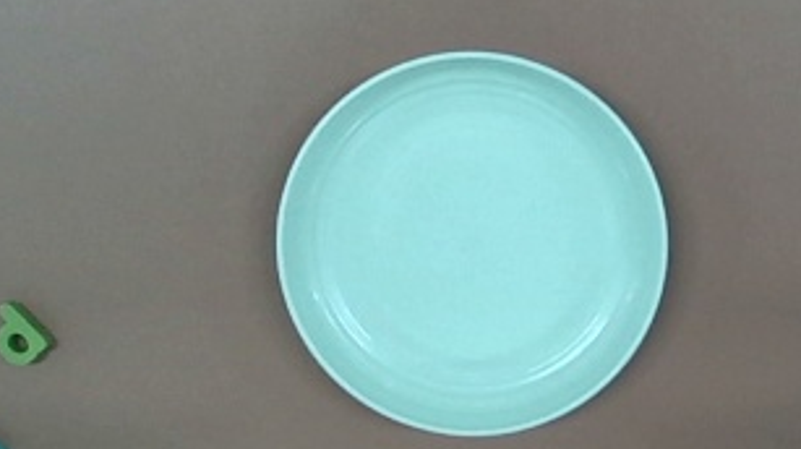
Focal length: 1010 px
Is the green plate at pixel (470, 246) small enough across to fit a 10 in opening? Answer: yep
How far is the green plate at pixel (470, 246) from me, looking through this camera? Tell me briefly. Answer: The camera is separated from the green plate at pixel (470, 246) by 0.530 m.
